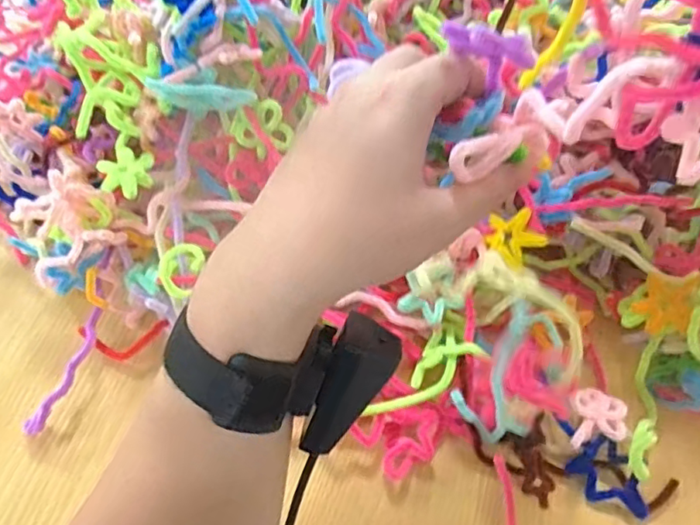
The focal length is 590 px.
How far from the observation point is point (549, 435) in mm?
425

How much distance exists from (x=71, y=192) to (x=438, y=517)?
0.36 meters

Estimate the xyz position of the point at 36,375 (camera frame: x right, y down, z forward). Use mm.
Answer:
(-243, 88, 459)

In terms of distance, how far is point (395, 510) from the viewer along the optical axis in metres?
0.41

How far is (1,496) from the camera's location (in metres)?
0.42

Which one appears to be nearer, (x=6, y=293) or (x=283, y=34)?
(x=283, y=34)

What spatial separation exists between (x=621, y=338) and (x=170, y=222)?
0.37m

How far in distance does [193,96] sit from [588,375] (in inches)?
14.67

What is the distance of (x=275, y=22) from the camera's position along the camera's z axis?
454 millimetres

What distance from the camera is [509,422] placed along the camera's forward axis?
1.367 feet

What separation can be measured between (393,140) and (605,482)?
31.1 centimetres

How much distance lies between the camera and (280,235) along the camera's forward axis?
0.754ft

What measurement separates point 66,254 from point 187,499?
25.1 cm

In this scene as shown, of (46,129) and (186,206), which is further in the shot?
(46,129)

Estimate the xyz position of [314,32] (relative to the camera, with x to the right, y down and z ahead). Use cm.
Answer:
(-2.9, -18.8, 48.3)

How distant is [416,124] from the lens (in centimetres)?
24.2

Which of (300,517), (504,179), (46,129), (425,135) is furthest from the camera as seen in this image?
(46,129)

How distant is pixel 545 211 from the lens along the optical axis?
17.18 inches

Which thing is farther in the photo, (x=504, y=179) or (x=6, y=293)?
(x=6, y=293)

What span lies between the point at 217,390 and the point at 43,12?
34.4 centimetres

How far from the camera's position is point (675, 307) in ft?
1.36

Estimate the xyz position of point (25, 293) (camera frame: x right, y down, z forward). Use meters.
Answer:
(-0.275, 0.027, 0.502)

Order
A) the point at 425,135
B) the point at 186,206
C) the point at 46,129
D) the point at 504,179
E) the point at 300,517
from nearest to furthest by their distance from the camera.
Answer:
the point at 425,135, the point at 504,179, the point at 300,517, the point at 186,206, the point at 46,129
